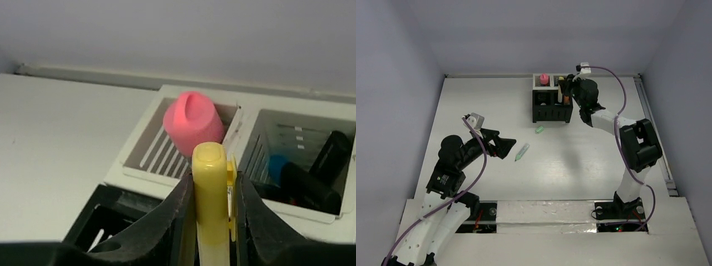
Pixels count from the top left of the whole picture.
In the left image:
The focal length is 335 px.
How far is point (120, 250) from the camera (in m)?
0.071
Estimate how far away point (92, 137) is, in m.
0.487
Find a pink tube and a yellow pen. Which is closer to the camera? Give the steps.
Pink tube: at (194, 122), depth ≈ 24.3 cm
Yellow pen: at (210, 223), depth ≈ 13.4 cm
Compare the depths: 13.4 < 24.3
Closer to the camera: yellow pen
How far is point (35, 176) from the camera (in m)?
0.469
